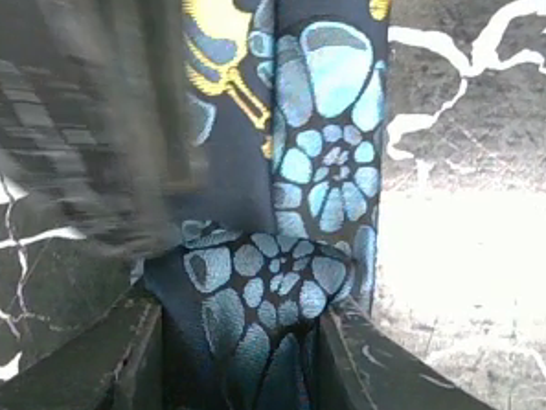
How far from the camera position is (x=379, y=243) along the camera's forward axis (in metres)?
0.16

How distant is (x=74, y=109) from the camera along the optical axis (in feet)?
0.36

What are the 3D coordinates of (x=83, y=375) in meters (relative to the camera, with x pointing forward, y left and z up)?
(0.089, 0.024, -0.021)

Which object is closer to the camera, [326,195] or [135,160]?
[135,160]

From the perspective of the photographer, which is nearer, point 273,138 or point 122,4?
point 122,4

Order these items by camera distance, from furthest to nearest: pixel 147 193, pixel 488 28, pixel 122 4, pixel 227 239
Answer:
1. pixel 488 28
2. pixel 227 239
3. pixel 147 193
4. pixel 122 4

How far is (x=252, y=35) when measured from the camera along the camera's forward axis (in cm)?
15.1

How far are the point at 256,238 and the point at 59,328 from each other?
5.4 centimetres

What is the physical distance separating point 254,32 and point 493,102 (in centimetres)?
5.7

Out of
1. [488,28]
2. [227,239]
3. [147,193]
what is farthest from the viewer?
[488,28]

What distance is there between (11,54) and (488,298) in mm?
111

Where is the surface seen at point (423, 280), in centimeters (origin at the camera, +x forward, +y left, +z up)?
(16.1, -3.3, -1.7)

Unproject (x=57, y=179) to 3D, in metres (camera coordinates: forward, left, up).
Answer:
(0.120, 0.036, 0.004)

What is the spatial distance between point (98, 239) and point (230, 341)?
0.104 feet

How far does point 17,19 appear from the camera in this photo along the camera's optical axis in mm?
101

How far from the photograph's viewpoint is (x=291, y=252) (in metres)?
0.14

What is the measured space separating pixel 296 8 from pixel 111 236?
6.6cm

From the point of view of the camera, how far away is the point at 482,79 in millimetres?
165

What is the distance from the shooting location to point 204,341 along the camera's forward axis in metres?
0.14

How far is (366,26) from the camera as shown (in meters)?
0.16

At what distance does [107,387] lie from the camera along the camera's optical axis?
0.09 m
